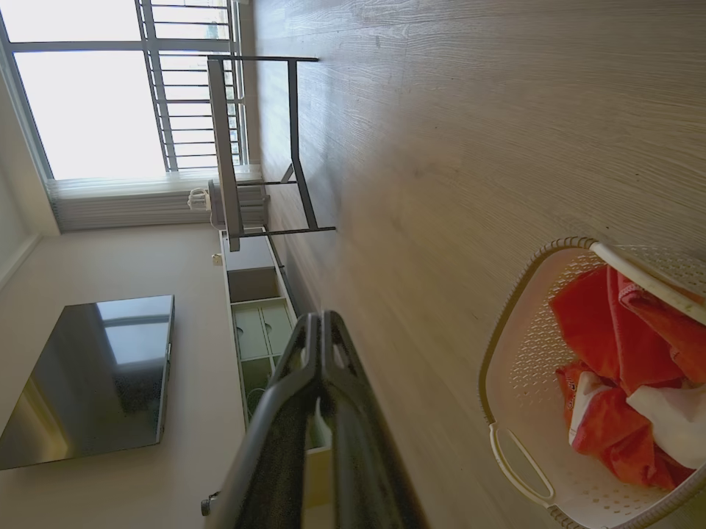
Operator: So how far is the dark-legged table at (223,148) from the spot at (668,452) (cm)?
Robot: 134.0 centimeters
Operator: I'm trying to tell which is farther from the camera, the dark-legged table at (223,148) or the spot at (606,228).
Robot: the dark-legged table at (223,148)
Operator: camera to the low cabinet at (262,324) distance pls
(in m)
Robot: 1.854 meters
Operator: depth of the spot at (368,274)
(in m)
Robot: 1.286 meters
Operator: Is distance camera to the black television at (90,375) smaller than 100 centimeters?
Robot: nope
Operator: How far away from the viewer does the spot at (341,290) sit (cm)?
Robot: 160.3 centimeters
